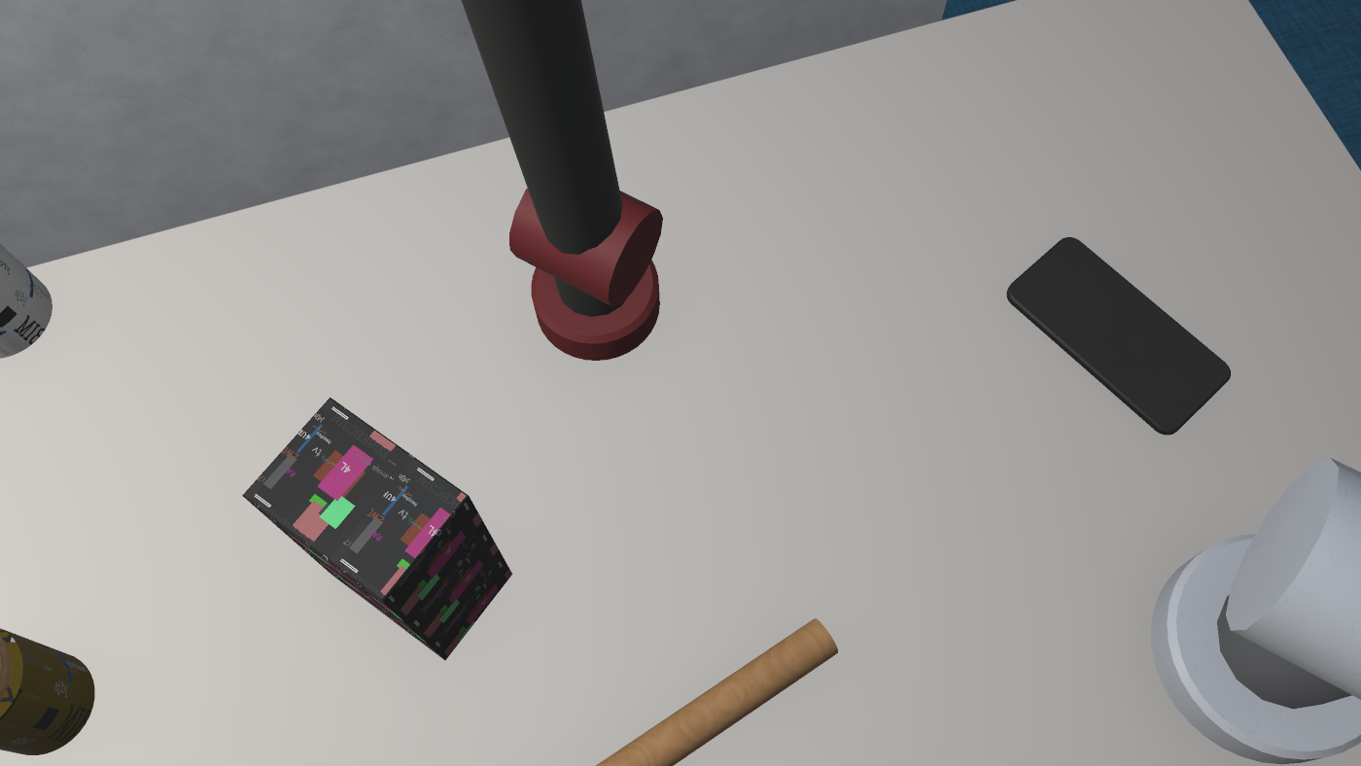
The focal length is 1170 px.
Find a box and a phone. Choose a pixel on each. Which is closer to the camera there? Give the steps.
Box: pixel (384, 526), depth: about 59.2 cm
Phone: pixel (1119, 335), depth: about 80.2 cm
Compare the depths: 59.2 < 80.2
Closer to the camera: box
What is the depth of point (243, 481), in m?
0.774
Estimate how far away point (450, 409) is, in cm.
79.3
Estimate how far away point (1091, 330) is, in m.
0.804
